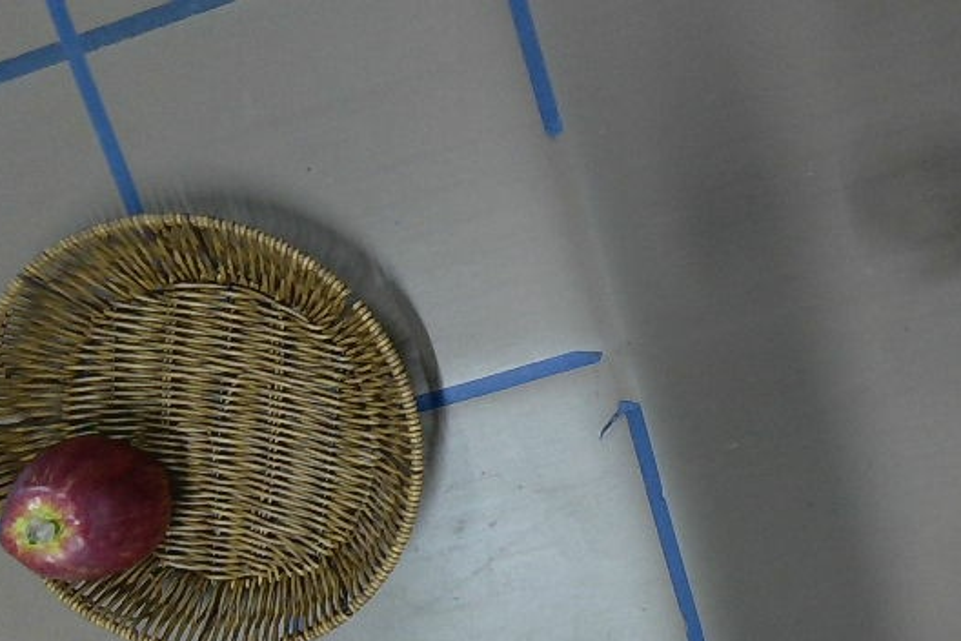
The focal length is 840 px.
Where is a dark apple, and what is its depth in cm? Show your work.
Pixel: (90, 505)
Edge pixels: (85, 436), (85, 578)
Apparent size = 578 - 436 = 142 px
Real size: about 7.4 cm
Distance from the camera = focal length * real size / apparent size = 840 * 7.4 / 142 = 43.8 cm
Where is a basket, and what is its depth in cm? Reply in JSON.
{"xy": [192, 337], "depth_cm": 46.2}
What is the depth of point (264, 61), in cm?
44.2
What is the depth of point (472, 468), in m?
0.489
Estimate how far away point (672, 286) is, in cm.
46.7
